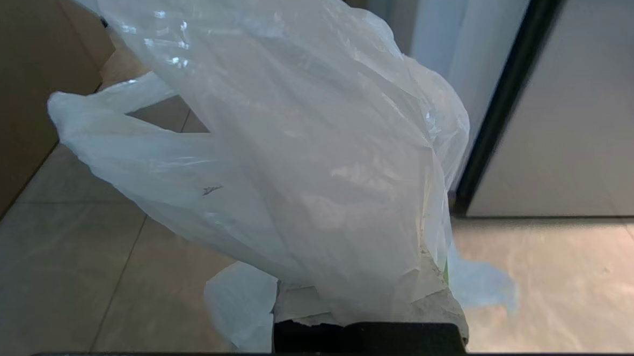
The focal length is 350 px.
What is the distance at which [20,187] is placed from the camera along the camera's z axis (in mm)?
986

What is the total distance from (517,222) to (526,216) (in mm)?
27

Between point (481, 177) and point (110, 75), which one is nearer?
point (481, 177)

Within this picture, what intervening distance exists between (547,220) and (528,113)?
1.255 feet

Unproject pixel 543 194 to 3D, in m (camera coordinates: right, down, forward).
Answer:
(0.510, 0.037, 0.768)

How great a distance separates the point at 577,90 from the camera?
0.57m

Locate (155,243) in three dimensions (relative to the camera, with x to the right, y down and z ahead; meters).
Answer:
(-0.399, 0.163, 0.860)

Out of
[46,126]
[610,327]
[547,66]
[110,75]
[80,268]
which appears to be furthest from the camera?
[110,75]

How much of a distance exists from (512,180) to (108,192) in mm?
1044

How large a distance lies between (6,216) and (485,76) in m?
1.22

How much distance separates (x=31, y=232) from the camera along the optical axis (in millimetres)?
897

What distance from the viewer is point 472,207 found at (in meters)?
0.81

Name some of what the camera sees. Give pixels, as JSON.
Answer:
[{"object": "trash bag", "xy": [308, 161]}]

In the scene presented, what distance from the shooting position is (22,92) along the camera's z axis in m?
1.01

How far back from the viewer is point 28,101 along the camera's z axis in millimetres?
1025

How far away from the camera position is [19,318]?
0.74m

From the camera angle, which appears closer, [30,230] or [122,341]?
[122,341]

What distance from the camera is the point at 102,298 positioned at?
0.77 m
